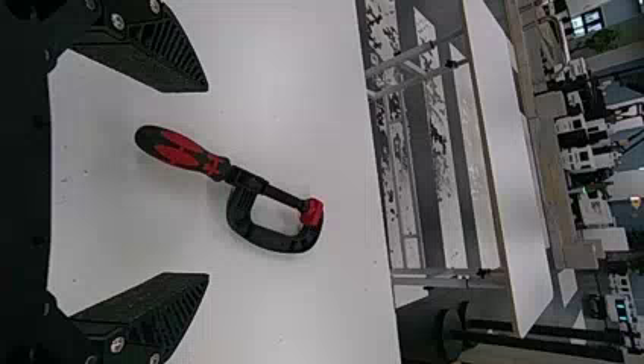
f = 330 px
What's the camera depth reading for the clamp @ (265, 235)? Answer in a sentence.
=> The clamp @ (265, 235) lies at roughly 32cm from the camera.
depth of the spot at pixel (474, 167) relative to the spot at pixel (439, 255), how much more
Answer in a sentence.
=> From the camera, the spot at pixel (474, 167) is more distant than the spot at pixel (439, 255) by 88cm.
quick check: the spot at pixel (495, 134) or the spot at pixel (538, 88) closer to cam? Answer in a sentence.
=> Between the spot at pixel (495, 134) and the spot at pixel (538, 88), the lens is nearest to the spot at pixel (495, 134).
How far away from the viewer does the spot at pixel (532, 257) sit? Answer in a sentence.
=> Looking through the camera, the spot at pixel (532, 257) is about 118cm away.
